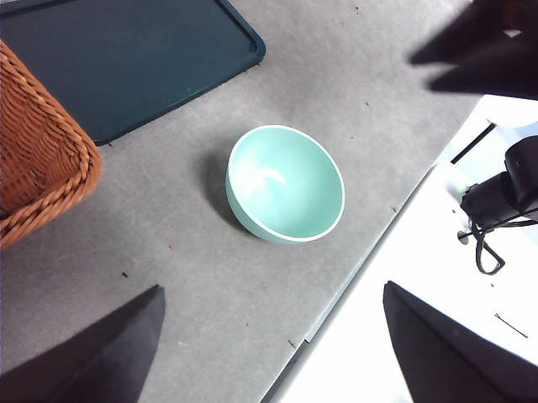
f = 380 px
Q: Is 14 inches more than the distance from the fingertips to the basket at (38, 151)?
A: yep
Q: Is 20 inches more than the distance from the fingertips to the bowl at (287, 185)?
A: yep
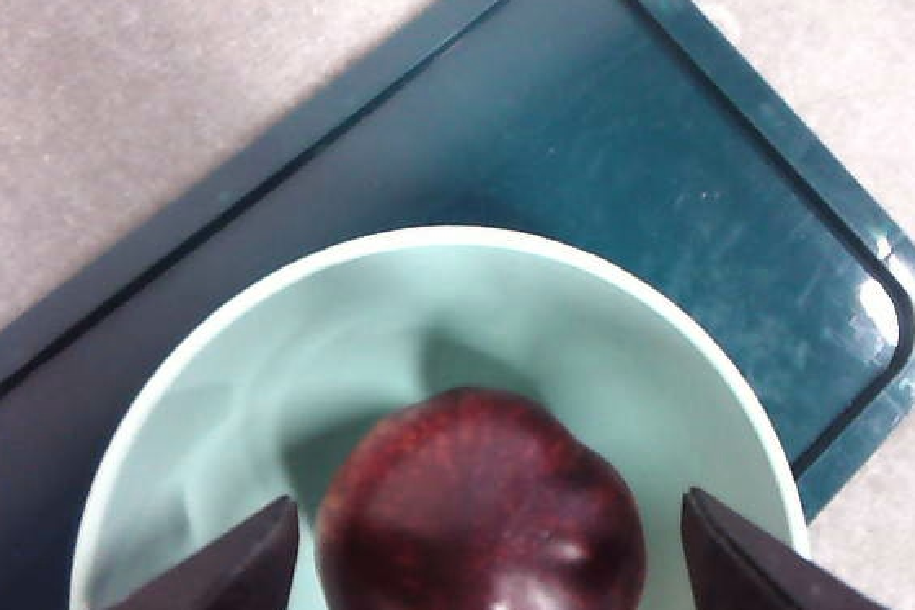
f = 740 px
Q: Is 4 inches more than the distance from the fingertips to the pale green bowl at (450, 294)?
A: yep
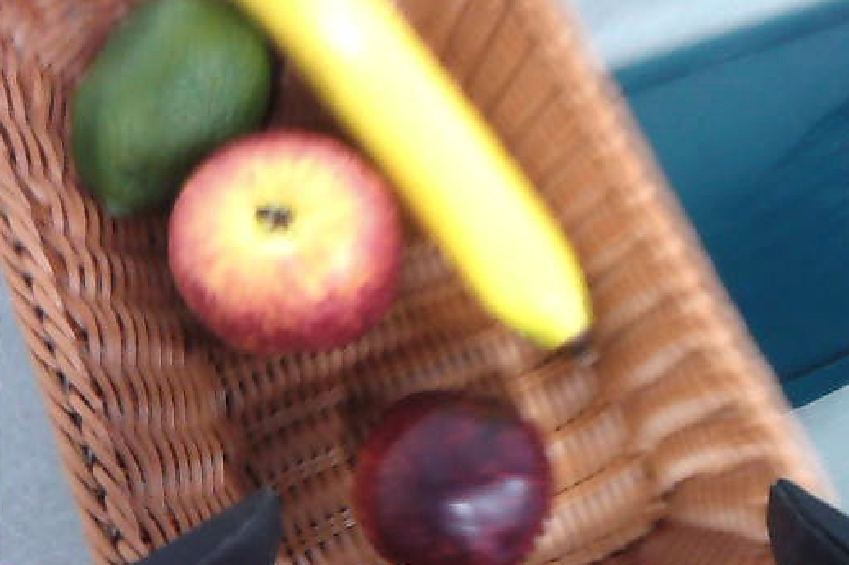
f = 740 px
Q: Is 19 inches more than the distance from the fingertips to the green avocado-like fruit?
A: yep
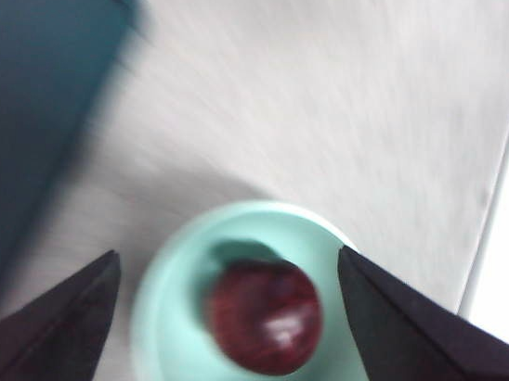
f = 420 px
Q: Is 2 inches more than the distance from the fingertips to the plum at (265, 316)?
A: nope
